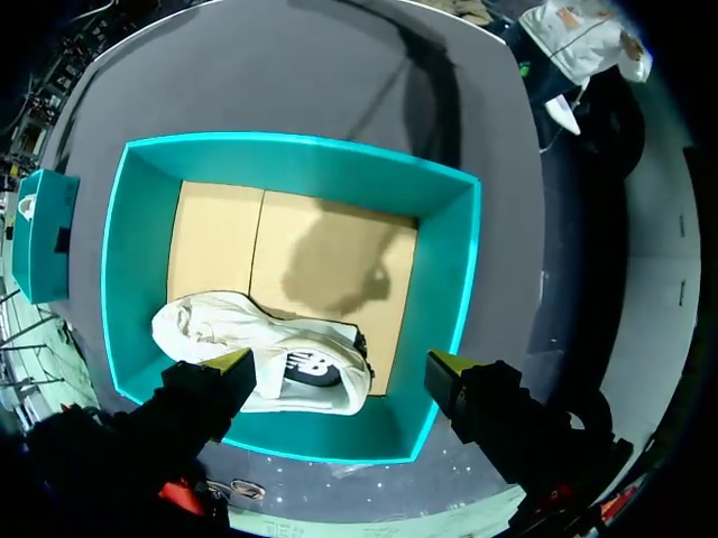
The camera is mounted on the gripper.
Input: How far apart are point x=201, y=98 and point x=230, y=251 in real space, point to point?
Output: 30.0 cm
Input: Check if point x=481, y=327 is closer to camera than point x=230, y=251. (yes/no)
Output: no
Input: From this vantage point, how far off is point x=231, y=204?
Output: 28.7 cm
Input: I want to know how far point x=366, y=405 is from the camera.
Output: 29.5 cm
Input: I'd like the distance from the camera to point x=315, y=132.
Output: 30.2 cm
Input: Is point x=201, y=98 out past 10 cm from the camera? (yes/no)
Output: yes
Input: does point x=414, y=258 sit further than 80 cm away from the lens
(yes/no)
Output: no
